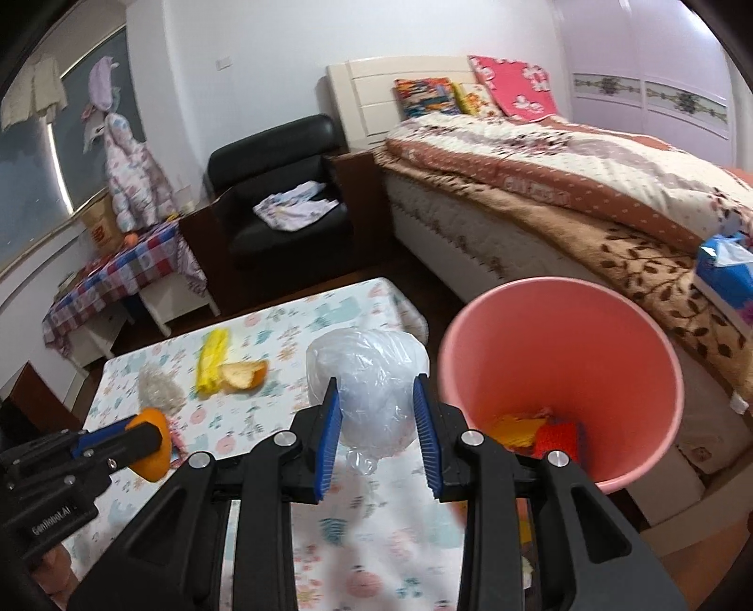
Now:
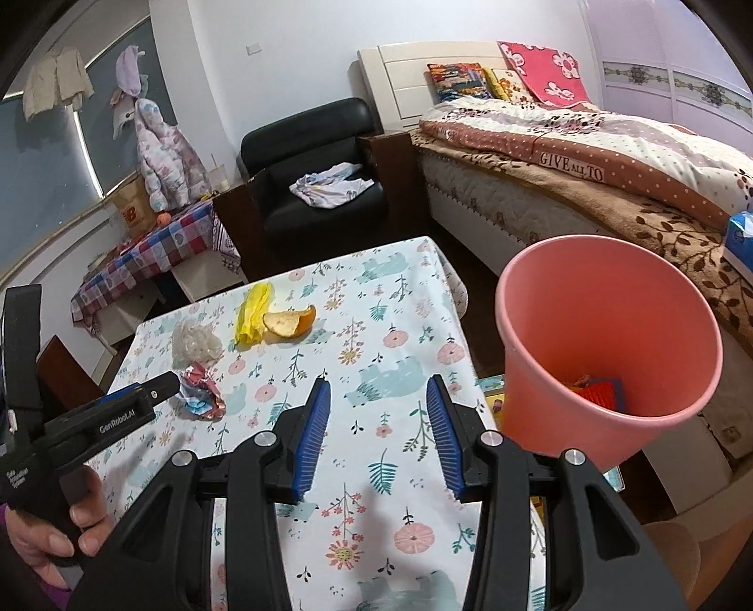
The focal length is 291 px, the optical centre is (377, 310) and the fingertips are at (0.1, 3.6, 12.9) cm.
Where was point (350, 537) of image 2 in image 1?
[309, 582]
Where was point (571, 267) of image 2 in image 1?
[528, 311]
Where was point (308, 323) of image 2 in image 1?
[261, 376]
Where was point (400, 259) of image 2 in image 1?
[353, 305]
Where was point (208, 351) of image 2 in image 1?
[170, 400]
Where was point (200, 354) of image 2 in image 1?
[163, 403]
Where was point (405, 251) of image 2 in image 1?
[358, 295]
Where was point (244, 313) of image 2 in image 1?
[202, 362]
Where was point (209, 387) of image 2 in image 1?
[173, 438]
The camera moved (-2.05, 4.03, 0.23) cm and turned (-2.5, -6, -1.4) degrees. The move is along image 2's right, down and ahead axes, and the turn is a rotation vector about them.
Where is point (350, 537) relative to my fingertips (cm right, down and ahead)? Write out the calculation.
Same point in image 1: (309, 582)
Lens distortion: too large to triangulate
Depth by eye ≈ 13.6 cm
Right of the camera ≈ -1.7 cm
Down from the camera ≈ 13.9 cm
From the fingertips = (right, down, depth) − fingertips = (-1.7, 13.9, 13.6) − (0.1, 3.6, 12.9) = (-1.8, 10.3, 0.7) cm
If I closed now, would that point be between the fingertips? no
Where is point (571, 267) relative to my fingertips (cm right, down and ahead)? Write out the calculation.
Same point in image 1: (528, 311)
Lens distortion: too large to triangulate
Depth by eye ≈ 26.3 cm
Right of the camera ≈ 21.1 cm
Down from the camera ≈ -4.6 cm
From the fingertips = (right, down, depth) − fingertips = (21.1, -4.6, 26.3) − (0.1, 3.6, 12.9) = (21.0, -8.2, 13.4) cm
If I closed now, would that point be between the fingertips? no
